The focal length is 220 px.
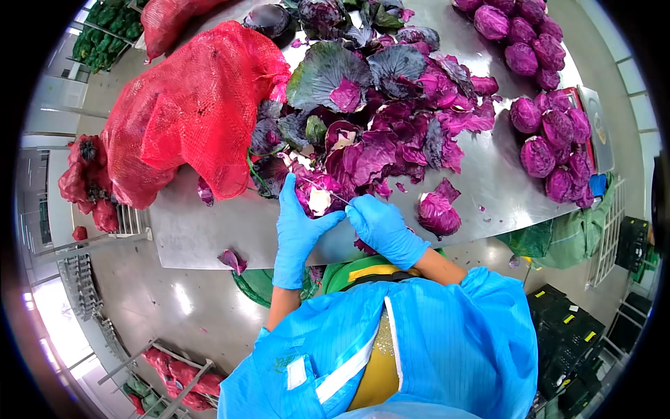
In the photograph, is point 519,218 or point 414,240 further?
point 519,218

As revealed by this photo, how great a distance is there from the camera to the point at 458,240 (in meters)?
0.45

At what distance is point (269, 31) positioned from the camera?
38.0 cm

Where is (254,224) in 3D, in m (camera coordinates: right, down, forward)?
(-0.208, 0.047, 0.488)

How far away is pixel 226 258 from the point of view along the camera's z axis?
1.633 ft

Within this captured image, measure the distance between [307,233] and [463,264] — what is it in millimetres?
1275

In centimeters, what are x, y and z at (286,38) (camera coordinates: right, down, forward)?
(-14.7, -44.6, 43.0)

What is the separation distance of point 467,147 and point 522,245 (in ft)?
2.83

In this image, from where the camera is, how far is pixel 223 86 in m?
0.30

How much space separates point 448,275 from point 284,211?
302mm

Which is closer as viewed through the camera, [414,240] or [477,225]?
[414,240]

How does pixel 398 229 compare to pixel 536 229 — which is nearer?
pixel 398 229

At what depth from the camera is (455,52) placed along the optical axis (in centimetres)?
39.7

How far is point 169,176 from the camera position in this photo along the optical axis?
1.495 ft

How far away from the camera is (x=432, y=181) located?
0.44 m

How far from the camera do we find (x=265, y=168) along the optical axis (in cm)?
45.6

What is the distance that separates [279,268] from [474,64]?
66.0 centimetres

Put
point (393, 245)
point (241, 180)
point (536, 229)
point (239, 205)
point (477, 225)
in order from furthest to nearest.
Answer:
point (536, 229) → point (239, 205) → point (477, 225) → point (241, 180) → point (393, 245)

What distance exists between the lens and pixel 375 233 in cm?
32.5

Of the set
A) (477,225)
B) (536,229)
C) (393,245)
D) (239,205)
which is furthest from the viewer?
(536,229)

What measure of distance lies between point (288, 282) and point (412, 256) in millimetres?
203

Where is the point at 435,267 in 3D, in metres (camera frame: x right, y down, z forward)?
(0.158, 0.104, 0.324)

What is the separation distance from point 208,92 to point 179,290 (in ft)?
6.42
